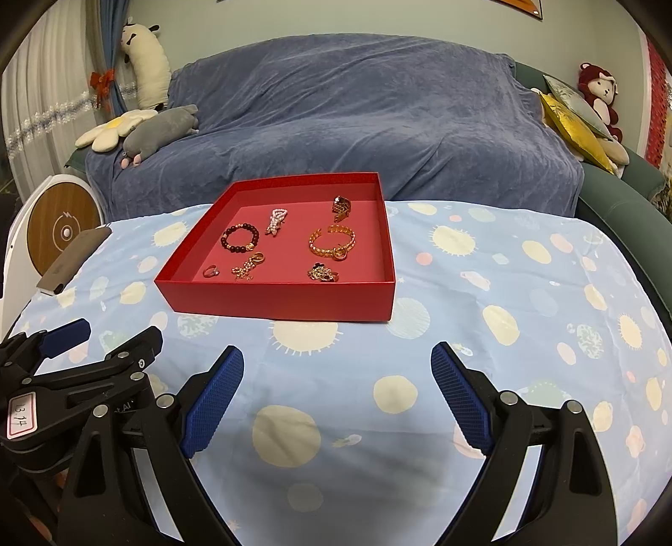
**Question:** How much further away from here is the surface at (323, 97) than the planet-print tablecloth seen at (483, 319)?
**Answer:** 73.2 centimetres

**Question:** Depth reading at the surface at (247, 66)?
**Answer:** 101.8 centimetres

**Question:** Between the surface at (529, 170) and the slate-blue sofa cover seen at (356, 115), what's closest to the camera?
**Answer:** The surface at (529, 170)

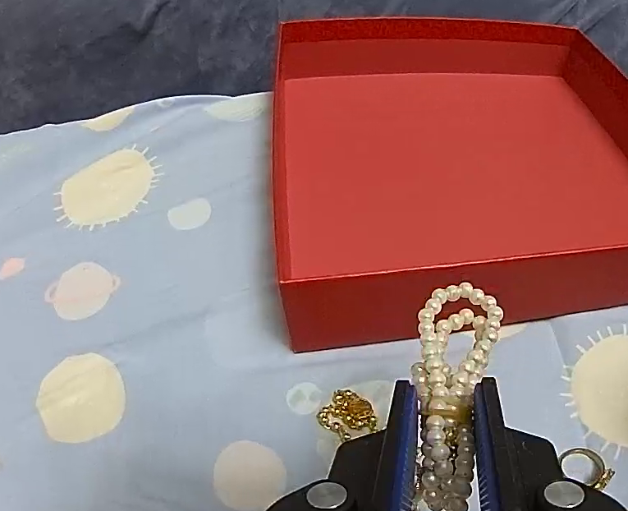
**Question:** How much further away from here is the empty red box seen at (365, 306) than the surface at (428, 384)?
**Answer:** 8.1 centimetres

**Question:** Depth reading at the surface at (561, 21)?
**Answer:** 68.3 centimetres

**Question:** Between the surface at (593, 479) and the surface at (231, 104), what's closest to the camera?
**Answer:** The surface at (593, 479)

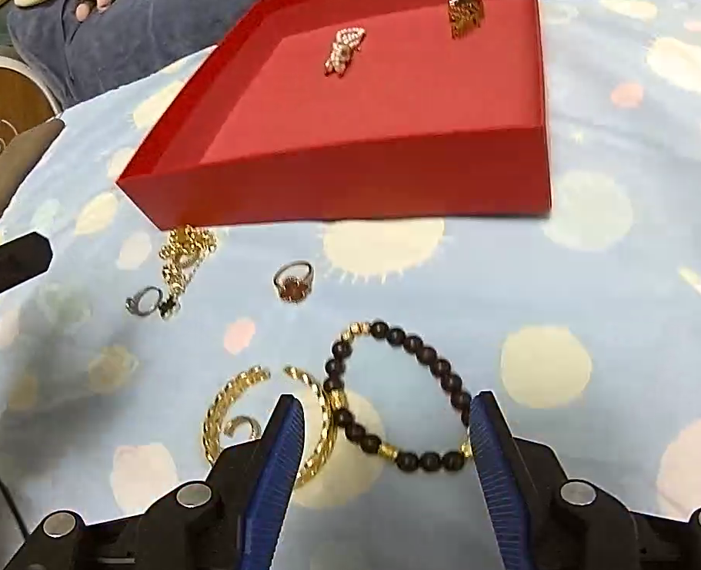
**Question:** Depth reading at the red stone seen at (292, 283)?
**Answer:** 22.6 centimetres

**Question:** Between the surface at (538, 400) and the surface at (330, 159), what's closest to the camera?
**Answer:** The surface at (538, 400)

